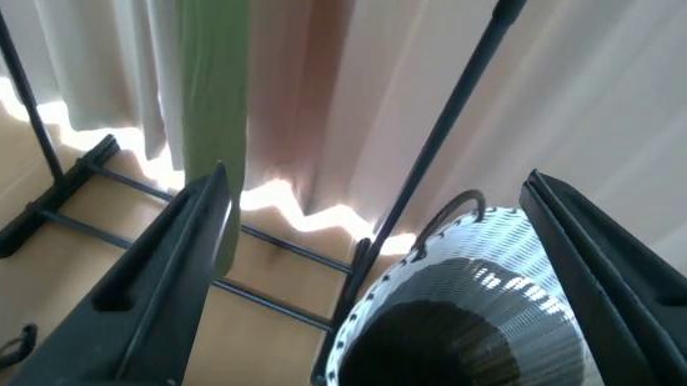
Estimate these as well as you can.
The point at (63, 63) and the point at (267, 53): distance, in centimetres? Return JSON. Answer: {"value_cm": 48.6}
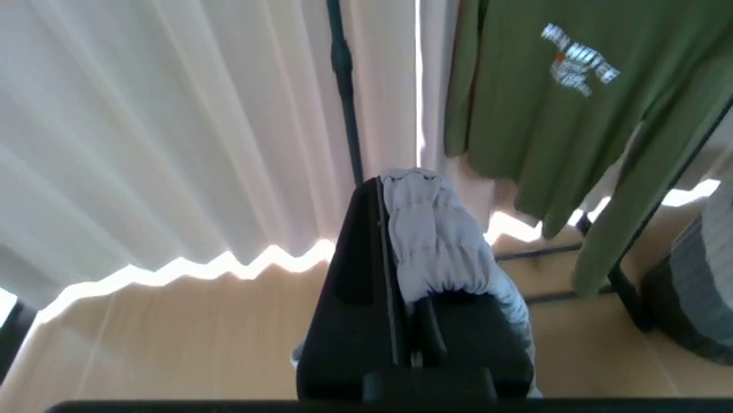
The point at (648, 234) and the point at (714, 306): distance, in centimetres? Return JSON. Answer: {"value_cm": 47.7}
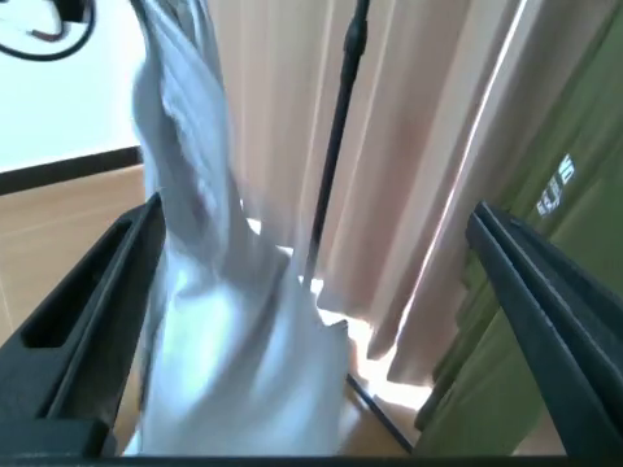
The point at (356, 279) and the point at (418, 57): distance, in centimetres? Return JSON. Answer: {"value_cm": 55.6}
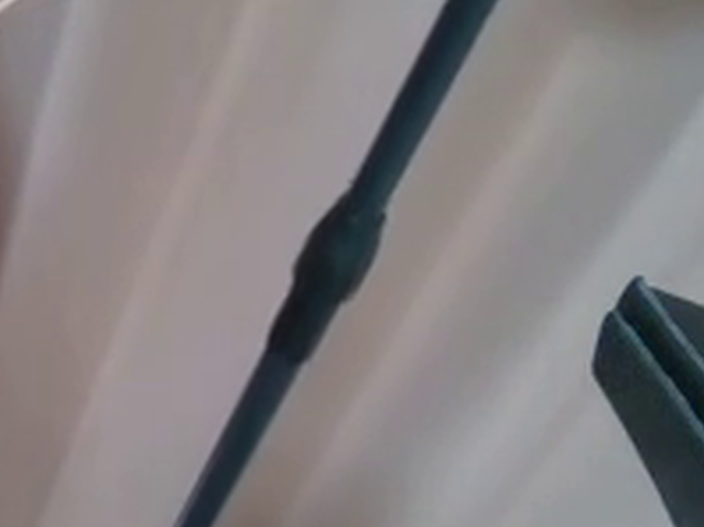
The point at (118, 259) and the point at (114, 284): distance, in centimetres? Return JSON. Answer: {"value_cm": 2.6}
